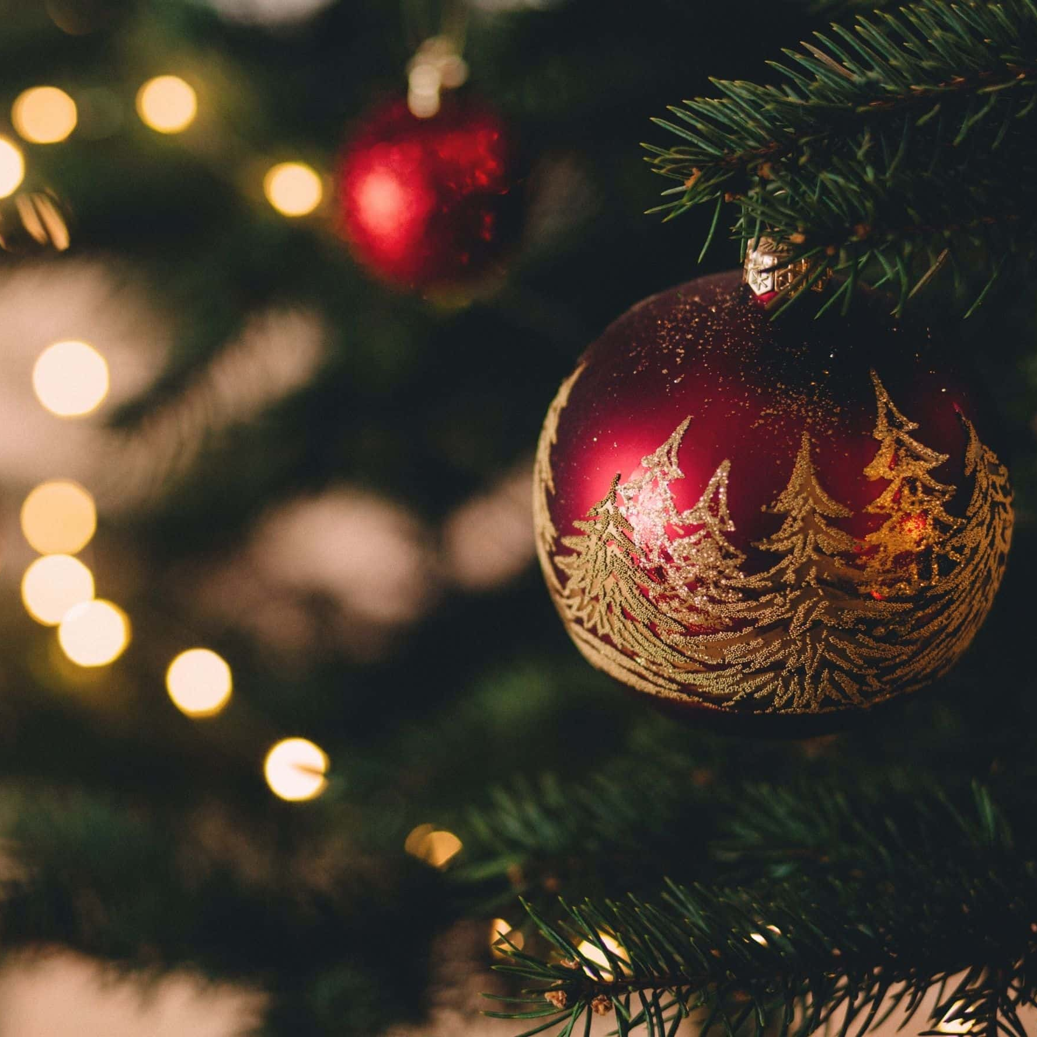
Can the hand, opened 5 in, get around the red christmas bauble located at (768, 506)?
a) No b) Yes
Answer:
b)
